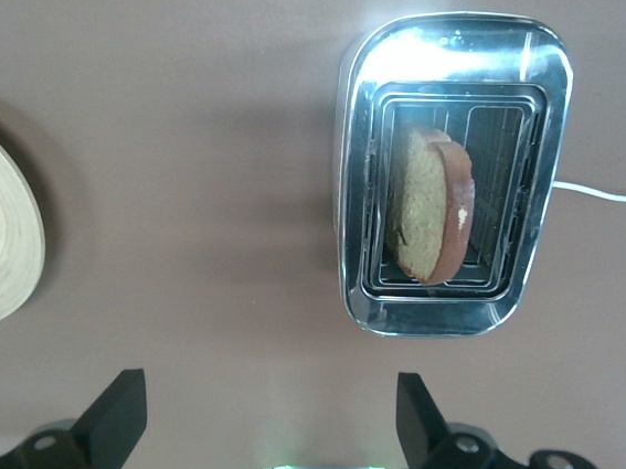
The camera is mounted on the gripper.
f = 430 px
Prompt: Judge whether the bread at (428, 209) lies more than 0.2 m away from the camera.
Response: yes

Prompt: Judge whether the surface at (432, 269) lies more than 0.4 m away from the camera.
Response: no

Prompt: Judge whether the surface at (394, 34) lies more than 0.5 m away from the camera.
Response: no

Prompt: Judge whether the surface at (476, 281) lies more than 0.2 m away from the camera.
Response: yes

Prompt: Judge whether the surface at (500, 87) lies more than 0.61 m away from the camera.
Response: no

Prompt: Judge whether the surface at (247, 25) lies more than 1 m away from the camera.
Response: no

